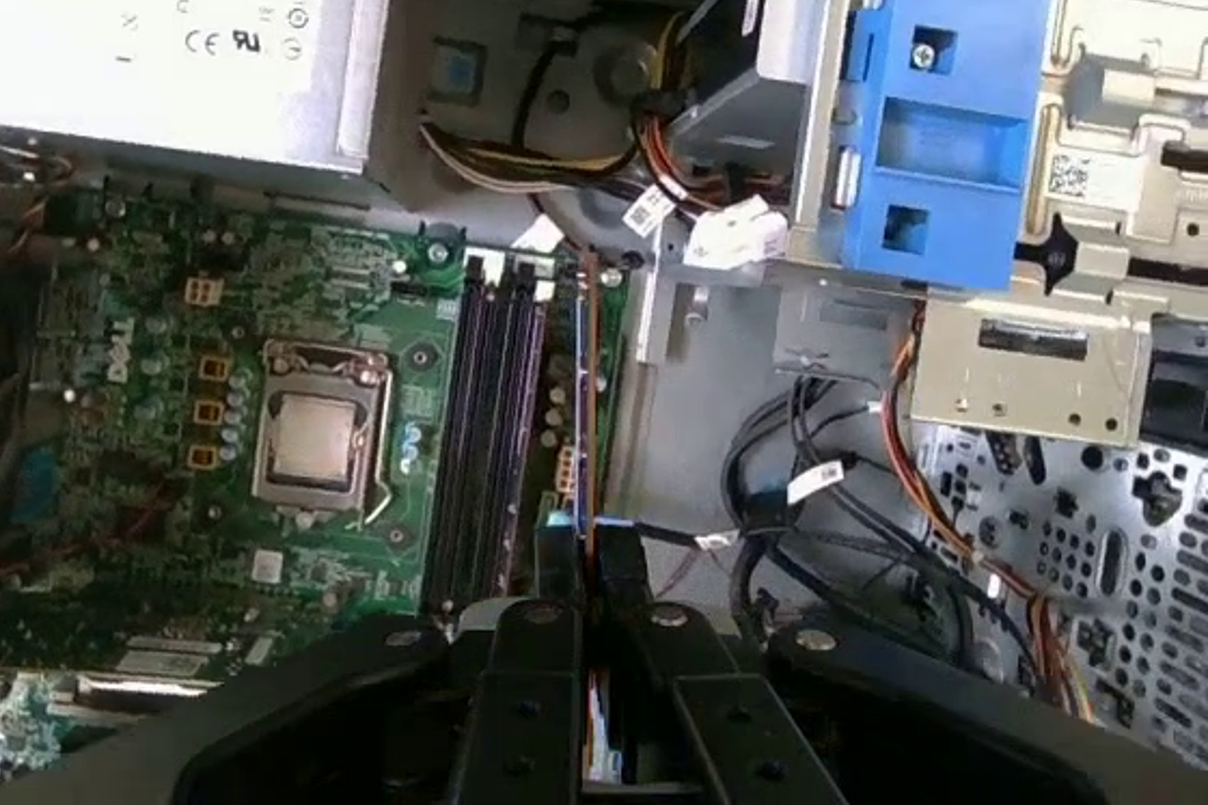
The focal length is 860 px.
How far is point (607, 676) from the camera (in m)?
0.13
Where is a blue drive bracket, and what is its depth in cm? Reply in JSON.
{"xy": [941, 70], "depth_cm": 20.5}
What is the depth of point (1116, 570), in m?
0.27
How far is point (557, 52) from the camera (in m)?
0.36
